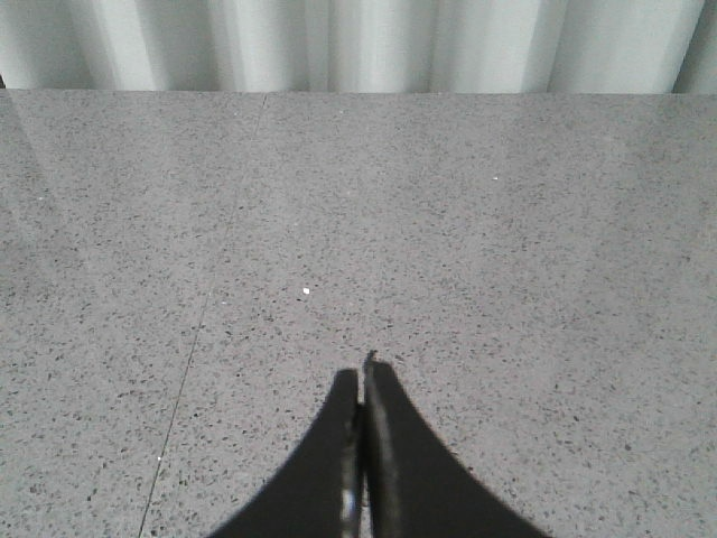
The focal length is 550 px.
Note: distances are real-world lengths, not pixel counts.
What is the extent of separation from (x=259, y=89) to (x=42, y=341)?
1.203 feet

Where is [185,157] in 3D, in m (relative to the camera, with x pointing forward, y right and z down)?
(0.494, -0.151, -0.088)

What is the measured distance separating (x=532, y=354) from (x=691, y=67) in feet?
1.549

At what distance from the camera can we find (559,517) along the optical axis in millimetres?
258

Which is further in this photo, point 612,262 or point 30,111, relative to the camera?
point 30,111

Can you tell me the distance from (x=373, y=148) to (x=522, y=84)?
20.9 centimetres

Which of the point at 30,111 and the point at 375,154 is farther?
the point at 30,111

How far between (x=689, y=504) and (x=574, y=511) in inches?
2.21

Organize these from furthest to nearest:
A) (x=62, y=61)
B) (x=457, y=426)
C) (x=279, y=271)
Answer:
(x=62, y=61), (x=279, y=271), (x=457, y=426)

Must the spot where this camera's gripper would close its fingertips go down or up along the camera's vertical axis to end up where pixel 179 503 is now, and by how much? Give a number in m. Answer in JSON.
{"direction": "down", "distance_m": 0.084}

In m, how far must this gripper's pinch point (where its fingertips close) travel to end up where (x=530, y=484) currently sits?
0.191

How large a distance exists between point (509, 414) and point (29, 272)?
32.3 centimetres

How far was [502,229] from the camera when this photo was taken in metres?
0.421

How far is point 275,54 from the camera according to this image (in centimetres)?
58.0

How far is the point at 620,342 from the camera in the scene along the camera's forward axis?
0.339 metres

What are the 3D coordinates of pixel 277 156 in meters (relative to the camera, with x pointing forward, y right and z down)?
(0.498, -0.070, -0.090)

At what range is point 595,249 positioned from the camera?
0.405m

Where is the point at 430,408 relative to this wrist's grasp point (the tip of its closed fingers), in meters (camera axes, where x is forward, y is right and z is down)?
(0.185, 0.038, 0.051)

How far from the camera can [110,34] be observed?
1.870 ft

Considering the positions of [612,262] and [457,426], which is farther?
[612,262]

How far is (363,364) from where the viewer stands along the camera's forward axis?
1.046 feet

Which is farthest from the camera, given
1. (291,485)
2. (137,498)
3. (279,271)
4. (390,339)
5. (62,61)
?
(62,61)

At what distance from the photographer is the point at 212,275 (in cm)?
37.9

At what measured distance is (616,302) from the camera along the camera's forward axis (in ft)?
1.197

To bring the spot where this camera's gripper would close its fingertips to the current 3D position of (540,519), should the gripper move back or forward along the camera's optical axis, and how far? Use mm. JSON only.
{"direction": "forward", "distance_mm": 141}

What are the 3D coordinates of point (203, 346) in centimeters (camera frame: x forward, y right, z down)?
(33.1, -9.1, 5.4)

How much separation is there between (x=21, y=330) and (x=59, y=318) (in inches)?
0.84
